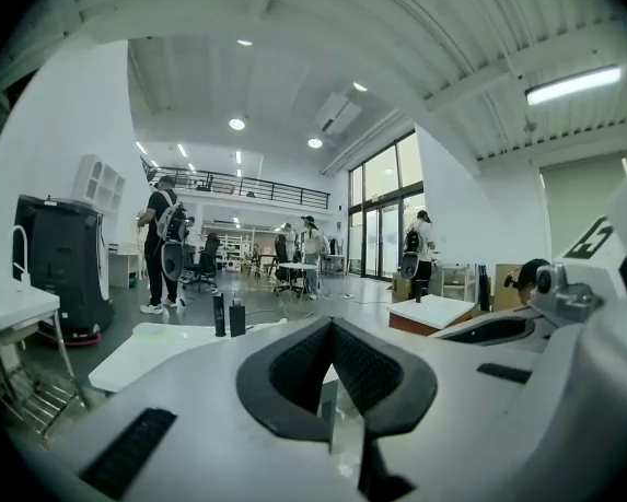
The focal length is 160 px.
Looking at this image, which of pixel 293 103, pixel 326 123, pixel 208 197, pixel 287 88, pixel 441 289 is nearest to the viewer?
pixel 441 289

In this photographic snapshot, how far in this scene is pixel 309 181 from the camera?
19.719 ft

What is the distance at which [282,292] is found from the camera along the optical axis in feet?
10.044

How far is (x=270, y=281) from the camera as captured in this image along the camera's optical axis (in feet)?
12.410

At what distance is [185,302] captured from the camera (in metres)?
2.049

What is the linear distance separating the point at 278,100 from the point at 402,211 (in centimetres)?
447.1

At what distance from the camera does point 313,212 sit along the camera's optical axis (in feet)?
19.803

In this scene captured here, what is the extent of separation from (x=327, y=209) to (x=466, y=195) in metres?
4.770

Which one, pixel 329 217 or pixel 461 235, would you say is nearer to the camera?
pixel 461 235

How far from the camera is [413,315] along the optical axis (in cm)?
88.7

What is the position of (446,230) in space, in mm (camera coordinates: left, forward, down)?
(-2533, 2558, -366)

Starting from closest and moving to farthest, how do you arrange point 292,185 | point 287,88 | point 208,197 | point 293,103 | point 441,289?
point 441,289 < point 287,88 < point 293,103 < point 208,197 < point 292,185

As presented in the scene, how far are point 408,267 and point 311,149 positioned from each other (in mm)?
5323

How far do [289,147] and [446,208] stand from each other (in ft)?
17.003

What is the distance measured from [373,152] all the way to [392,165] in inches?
37.23

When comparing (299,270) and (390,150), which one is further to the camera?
(390,150)

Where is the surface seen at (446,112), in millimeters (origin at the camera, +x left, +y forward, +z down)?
(-1532, 1174, -1611)

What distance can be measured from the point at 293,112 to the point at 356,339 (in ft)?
17.910

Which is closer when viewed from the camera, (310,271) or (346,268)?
(310,271)

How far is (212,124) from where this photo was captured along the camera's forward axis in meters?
3.842

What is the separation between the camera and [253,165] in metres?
5.389

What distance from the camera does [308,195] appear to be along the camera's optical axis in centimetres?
603.3

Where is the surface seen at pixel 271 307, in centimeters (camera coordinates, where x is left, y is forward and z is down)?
(58.6, 225.4, 80.0)
